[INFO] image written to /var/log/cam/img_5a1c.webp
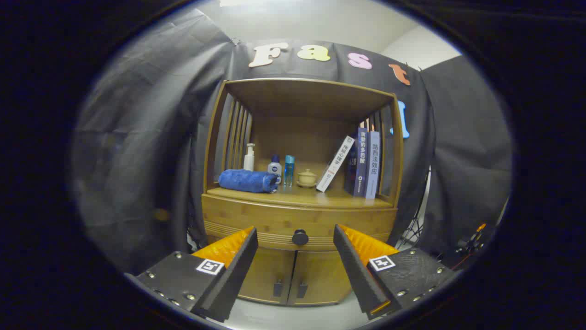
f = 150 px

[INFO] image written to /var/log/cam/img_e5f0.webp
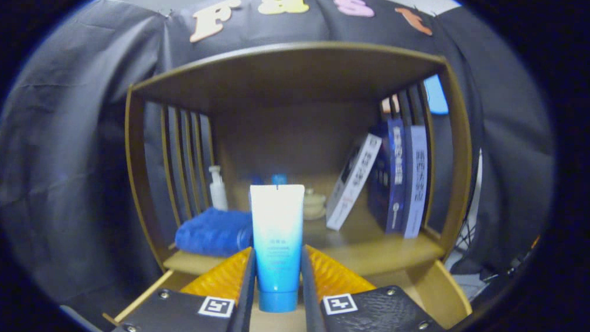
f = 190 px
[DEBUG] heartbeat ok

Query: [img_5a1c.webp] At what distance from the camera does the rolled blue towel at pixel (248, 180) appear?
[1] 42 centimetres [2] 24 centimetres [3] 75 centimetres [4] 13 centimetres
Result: 1
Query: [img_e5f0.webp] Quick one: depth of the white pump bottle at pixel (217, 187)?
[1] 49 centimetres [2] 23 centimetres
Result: 1
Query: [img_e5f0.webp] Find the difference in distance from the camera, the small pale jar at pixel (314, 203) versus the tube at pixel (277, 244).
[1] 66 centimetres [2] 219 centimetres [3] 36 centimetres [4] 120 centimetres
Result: 3
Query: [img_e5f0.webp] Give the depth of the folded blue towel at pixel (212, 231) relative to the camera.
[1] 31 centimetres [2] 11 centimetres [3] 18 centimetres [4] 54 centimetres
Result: 1
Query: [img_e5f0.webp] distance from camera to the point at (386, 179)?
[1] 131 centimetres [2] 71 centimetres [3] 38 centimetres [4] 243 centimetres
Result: 3
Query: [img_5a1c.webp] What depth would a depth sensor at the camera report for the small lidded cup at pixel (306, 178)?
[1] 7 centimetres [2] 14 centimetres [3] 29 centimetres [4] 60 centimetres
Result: 4
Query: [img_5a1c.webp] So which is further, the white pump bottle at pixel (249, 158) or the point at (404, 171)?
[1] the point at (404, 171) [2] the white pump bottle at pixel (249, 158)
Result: 1
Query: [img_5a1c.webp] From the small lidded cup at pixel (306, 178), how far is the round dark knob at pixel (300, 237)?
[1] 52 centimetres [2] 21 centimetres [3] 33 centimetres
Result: 3
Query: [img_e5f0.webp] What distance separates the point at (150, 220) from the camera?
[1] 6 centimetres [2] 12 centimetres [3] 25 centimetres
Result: 3
